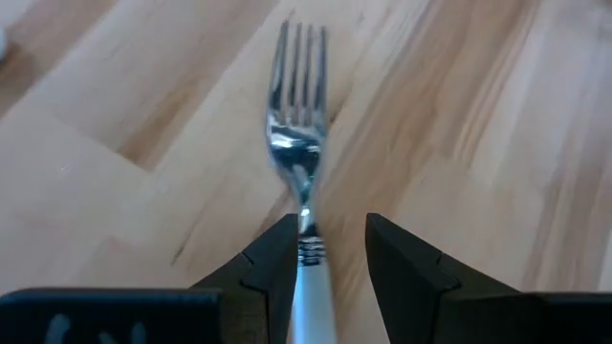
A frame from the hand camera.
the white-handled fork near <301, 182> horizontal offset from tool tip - 0.012 m to the left.
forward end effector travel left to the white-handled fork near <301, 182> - 0.011 m.
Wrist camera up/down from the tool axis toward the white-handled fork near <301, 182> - Up.
